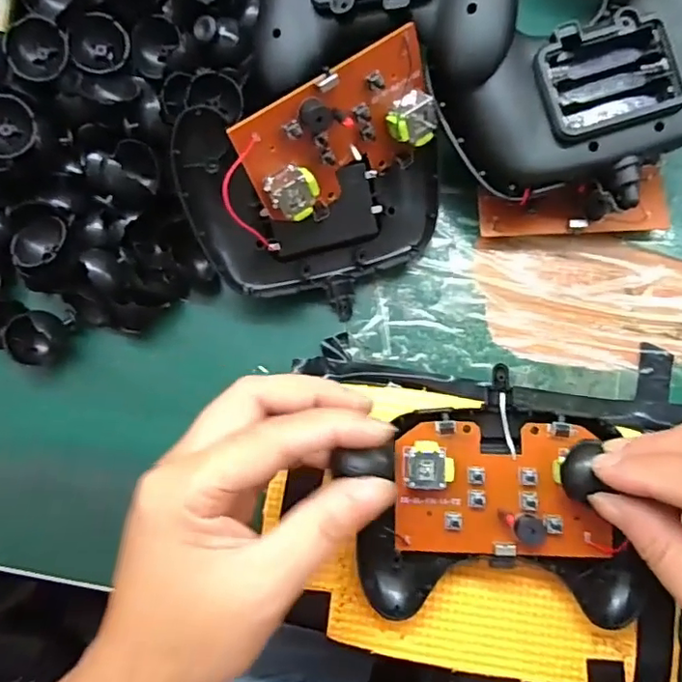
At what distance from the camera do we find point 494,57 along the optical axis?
243 mm

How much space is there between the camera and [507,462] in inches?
9.70

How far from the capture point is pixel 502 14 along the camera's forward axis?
0.782ft

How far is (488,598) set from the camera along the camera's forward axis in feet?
0.84

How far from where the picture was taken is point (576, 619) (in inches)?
9.98

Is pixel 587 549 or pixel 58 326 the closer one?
pixel 587 549

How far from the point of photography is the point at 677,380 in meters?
0.28

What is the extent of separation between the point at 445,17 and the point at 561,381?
17.7 cm

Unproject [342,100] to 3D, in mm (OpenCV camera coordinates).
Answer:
(1, -102, 239)

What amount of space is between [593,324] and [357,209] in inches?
5.26

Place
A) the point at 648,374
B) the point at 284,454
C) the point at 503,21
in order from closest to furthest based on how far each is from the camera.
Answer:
the point at 284,454 < the point at 503,21 < the point at 648,374

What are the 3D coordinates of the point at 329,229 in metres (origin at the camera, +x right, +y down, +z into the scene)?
(-0.006, -0.056, 0.279)

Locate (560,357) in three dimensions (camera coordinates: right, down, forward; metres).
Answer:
(0.111, 0.009, 0.282)

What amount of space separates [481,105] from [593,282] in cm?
10.9

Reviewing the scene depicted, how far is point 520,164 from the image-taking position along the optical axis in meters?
0.25

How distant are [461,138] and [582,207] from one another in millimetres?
71

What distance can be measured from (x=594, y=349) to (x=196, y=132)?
0.22 m

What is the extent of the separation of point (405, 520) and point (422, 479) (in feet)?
0.07

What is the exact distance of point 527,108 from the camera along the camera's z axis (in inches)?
9.80

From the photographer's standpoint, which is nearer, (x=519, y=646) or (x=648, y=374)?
(x=519, y=646)

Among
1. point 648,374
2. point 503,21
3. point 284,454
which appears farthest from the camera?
point 648,374

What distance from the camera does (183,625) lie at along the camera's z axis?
0.17 metres
